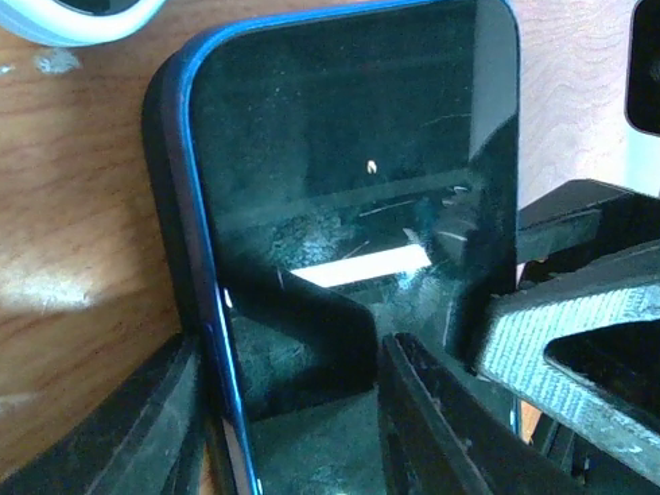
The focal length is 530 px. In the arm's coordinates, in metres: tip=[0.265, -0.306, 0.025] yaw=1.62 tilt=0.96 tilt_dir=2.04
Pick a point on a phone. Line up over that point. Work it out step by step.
Phone: at (333, 147)
Spot straight below the gripper: (292, 366)
Gap right in the image ≈ 0.001 m
Gap up in the image ≈ 0.040 m
Image right, in the arm's axes = (cos(yaw), sin(yaw)) = (cos(1.62), sin(1.62)) = (-0.049, 0.999)
Image up, in the arm's axes = (-sin(yaw), cos(yaw)) = (-0.999, -0.049)
Move = gap right * image right + gap up * image up = 0.001 * (-0.049, 0.999) + 0.040 * (-0.999, -0.049) = (-0.040, -0.001) m
New position = tip + move = (0.265, -0.306) + (-0.040, -0.001) = (0.225, -0.307) m
Length of the move = sqrt((-0.040)^2 + (-0.001)^2) = 0.040 m
Already lined up (within 0.02 m)? 0.040 >= 0.02, so no
